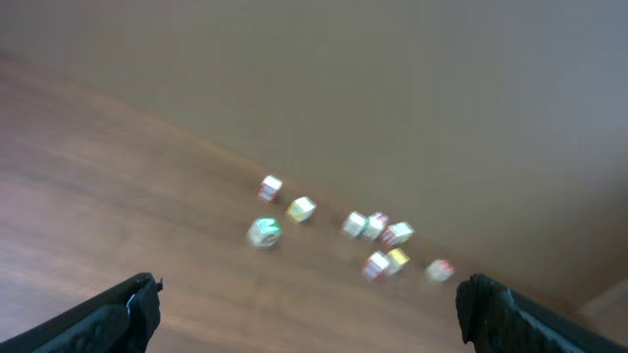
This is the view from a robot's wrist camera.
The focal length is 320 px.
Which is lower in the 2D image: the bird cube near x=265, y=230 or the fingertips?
The fingertips

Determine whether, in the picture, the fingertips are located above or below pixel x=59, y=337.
Above

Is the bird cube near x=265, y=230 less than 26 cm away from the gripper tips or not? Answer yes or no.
No

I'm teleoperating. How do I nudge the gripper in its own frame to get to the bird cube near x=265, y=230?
Left: 7.0 cm, down: 19.7 cm, forward: 30.4 cm

